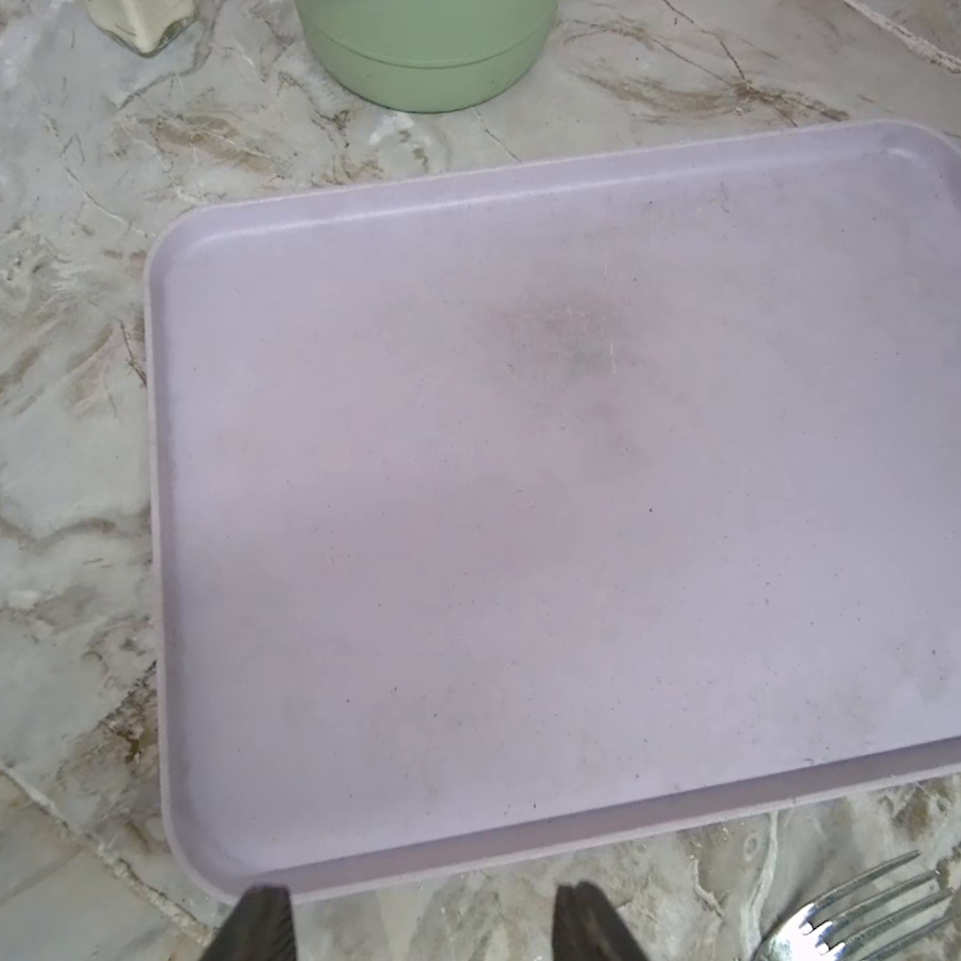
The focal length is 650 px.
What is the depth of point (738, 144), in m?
0.308
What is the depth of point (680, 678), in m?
0.240
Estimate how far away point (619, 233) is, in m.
0.300
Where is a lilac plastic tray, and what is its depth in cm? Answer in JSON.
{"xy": [653, 517], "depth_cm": 25.8}
